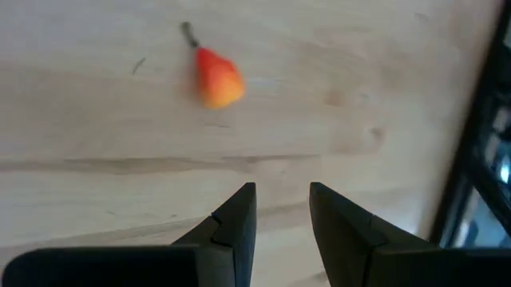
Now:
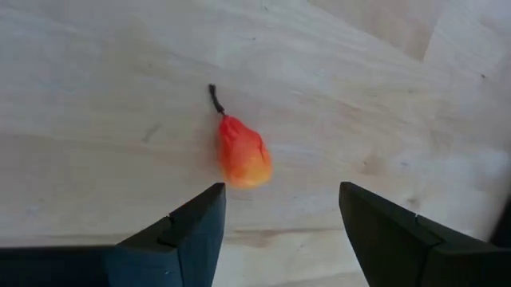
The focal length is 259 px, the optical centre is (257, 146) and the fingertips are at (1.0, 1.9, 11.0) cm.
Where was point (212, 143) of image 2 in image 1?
[192, 75]
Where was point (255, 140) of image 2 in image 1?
[228, 65]
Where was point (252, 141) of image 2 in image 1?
[225, 66]
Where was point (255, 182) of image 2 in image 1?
[229, 100]
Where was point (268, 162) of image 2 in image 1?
[239, 81]
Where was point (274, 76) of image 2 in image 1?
[240, 15]
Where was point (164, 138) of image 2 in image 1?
[149, 71]
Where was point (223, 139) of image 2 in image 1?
[200, 68]
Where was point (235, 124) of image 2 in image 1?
[209, 54]
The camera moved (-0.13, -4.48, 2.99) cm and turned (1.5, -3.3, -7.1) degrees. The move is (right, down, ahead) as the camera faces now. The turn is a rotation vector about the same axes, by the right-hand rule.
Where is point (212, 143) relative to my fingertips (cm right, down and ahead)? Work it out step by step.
Same point in image 1: (192, 75)
Lens distortion: small
With the camera's turn undone = (192, 75) rotated by (-1.5, 3.3, 7.1) degrees = (217, 77)
Disparity in y = 77 - 143 = -66 px
Pixels from centre = 77 - 146 = -69 px
Depth = (focal length * move down - pixels from centre * move ahead) / disparity = (259 * (-4.48) - (-69) * 2.99) / (-66) = (-1160.32 - (-206.31)) / (-66) = -954.01 / (-66) = 14.5 cm
Right of the camera = (x - centre x) * depth / focal length = (212 - 257) * 14.5 / 259 = -2.5 cm
Down from the camera = (y - centre y) * depth / focal length = (143 - 146) * 14.5 / 259 = -0.2 cm
From the fingertips = (right, down, depth) - fingertips = (-2.5, -0.2, 14.5) - (1.0, 1.9, 11.0) = (-3.5, -2.1, 3.5) cm
Would the fingertips close on that exact spot? no
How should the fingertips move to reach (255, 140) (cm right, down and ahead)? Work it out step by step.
Same point in image 1: (228, 65)
Lens distortion: small
With the camera's turn undone = (228, 65) rotated by (-1.5, 3.3, 7.1) degrees = (253, 71)
Disparity in y = 71 - 140 = -69 px
Pixels from centre = 71 - 146 = -75 px
Depth = (focal length * move down - pixels from centre * move ahead) / disparity = (259 * (-4.48) - (-75) * 2.99) / (-69) = (-1160.32 - (-224.25)) / (-69) = -936.07 / (-69) = 13.6 cm
Right of the camera = (x - centre x) * depth / focal length = (255 - 257) * 13.6 / 259 = -0.1 cm
Down from the camera = (y - centre y) * depth / focal length = (140 - 146) * 13.6 / 259 = -0.3 cm
From the fingertips = (right, down, depth) - fingertips = (-0.1, -0.3, 13.6) - (1.0, 1.9, 11.0) = (-1.1, -2.2, 2.6) cm
Would the fingertips close on that exact spot? no
